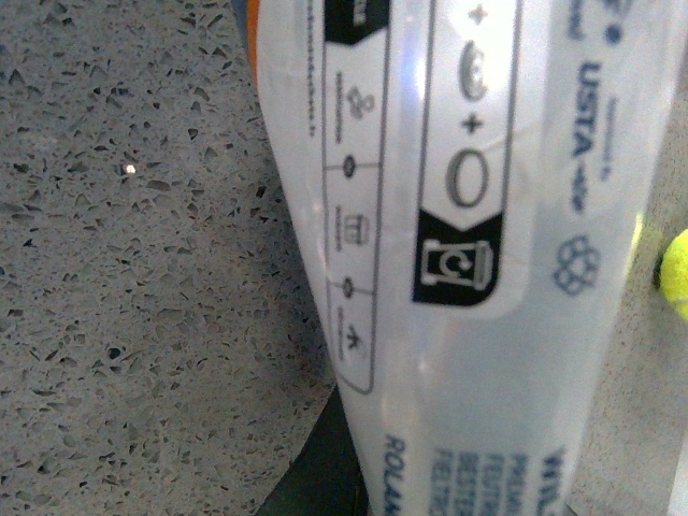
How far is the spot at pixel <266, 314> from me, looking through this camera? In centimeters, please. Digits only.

11.9

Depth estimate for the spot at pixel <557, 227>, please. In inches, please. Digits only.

1.9

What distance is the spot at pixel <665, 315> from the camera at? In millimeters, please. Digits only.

282

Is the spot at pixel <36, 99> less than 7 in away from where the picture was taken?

Yep.

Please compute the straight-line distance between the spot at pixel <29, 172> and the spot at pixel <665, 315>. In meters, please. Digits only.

0.344

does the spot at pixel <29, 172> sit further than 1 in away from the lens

Yep.

